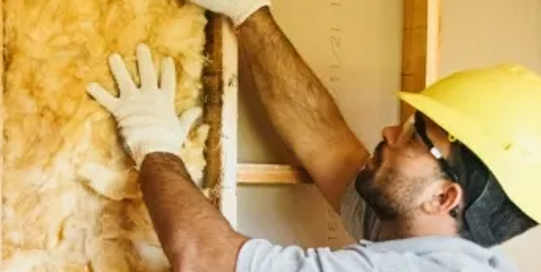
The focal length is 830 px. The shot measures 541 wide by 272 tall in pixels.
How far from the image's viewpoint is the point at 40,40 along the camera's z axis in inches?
67.6

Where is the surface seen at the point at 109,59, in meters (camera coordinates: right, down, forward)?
(-0.35, -0.16, 1.79)

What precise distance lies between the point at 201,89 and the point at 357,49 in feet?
1.82

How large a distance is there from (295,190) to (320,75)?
32cm

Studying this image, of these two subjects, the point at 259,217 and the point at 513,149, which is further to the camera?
the point at 259,217

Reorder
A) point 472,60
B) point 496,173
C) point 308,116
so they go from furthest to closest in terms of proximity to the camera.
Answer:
1. point 472,60
2. point 308,116
3. point 496,173

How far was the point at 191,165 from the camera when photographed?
74.2 inches

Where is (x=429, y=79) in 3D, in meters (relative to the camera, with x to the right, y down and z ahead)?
(0.41, -0.14, 2.14)

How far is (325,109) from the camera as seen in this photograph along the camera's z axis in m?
2.03

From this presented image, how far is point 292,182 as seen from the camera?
2.13m

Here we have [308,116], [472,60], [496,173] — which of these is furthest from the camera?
[472,60]

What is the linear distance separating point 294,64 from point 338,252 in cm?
57

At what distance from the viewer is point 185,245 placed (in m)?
1.53

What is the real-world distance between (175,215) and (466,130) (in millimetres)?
597

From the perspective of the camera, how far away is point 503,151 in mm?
1658

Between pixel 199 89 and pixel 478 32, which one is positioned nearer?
pixel 199 89

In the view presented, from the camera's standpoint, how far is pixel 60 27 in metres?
1.74

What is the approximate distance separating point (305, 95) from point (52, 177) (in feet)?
2.09

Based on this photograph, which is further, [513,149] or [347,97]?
[347,97]

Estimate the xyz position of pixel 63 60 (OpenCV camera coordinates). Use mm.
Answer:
(-438, -159, 1748)

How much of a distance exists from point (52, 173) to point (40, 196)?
57 millimetres

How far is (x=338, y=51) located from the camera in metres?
2.26

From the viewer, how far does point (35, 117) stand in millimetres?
1724
